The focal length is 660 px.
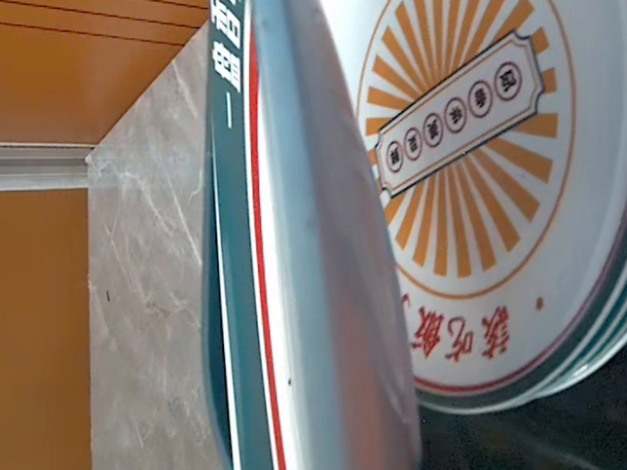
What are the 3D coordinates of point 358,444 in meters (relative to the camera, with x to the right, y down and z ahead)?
(0.006, 0.021, 0.079)

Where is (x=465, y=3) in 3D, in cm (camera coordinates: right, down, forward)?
(5.1, -7.2, 20.5)

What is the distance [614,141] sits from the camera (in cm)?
15.1

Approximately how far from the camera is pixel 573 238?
168 millimetres

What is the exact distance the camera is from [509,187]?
0.638 ft

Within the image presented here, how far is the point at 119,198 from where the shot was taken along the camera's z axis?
2.247 ft

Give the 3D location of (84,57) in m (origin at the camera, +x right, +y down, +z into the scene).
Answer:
(-0.195, -0.146, 0.576)

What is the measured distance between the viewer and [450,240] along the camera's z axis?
0.721 feet

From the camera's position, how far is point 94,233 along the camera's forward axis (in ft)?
2.531

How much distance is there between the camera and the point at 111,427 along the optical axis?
0.706 m

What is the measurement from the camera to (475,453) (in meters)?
0.236

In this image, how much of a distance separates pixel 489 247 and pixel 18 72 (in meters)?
0.519

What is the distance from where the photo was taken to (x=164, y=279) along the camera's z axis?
56.8cm

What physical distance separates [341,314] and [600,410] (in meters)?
0.148
